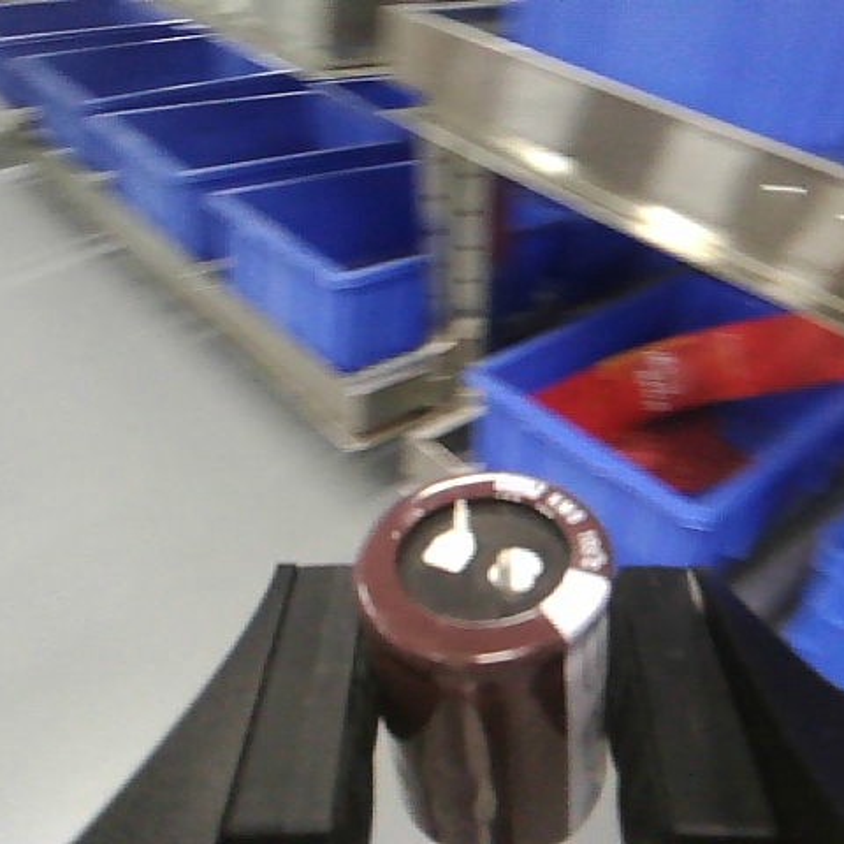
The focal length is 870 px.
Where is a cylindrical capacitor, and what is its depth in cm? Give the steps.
Pixel: (482, 575)
Endpoints: (373, 658), (605, 658)
Apparent size = 605 - 373 = 232 px
Physical size ≈ 2.8 cm
Depth = focal length * physical size / apparent size = 870 * 2.8 / 232 = 10.5 cm
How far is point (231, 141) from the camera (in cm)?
189.5
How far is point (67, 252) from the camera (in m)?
2.199
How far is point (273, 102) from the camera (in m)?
1.903
